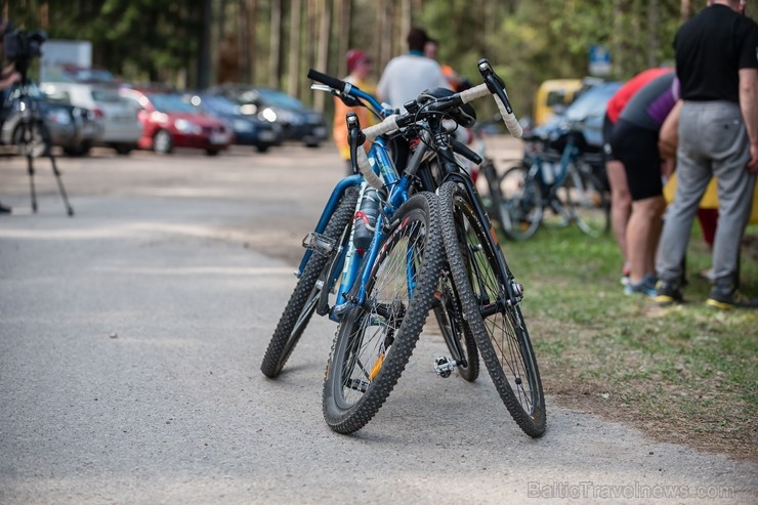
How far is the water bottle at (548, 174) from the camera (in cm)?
1412.5
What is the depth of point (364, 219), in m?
5.42
